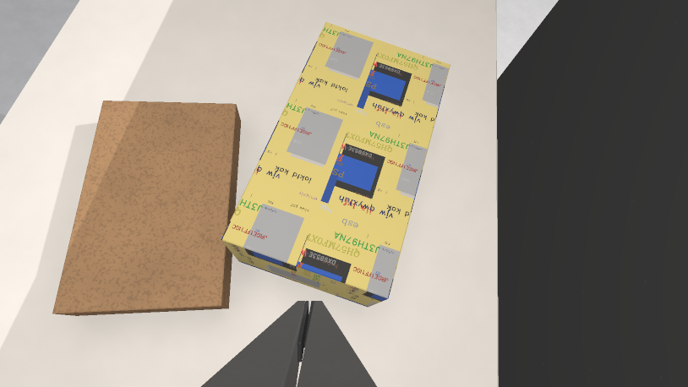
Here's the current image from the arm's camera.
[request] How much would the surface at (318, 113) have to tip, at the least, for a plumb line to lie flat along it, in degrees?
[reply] 90 degrees
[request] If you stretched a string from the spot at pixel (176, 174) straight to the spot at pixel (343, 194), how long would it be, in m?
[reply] 0.175 m
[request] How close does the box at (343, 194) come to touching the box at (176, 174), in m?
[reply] 0.007 m
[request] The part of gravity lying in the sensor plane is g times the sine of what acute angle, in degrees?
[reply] 22 degrees
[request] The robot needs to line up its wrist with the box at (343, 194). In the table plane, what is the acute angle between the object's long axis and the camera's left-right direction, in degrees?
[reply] 72 degrees
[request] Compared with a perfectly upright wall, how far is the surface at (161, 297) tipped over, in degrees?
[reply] 90 degrees
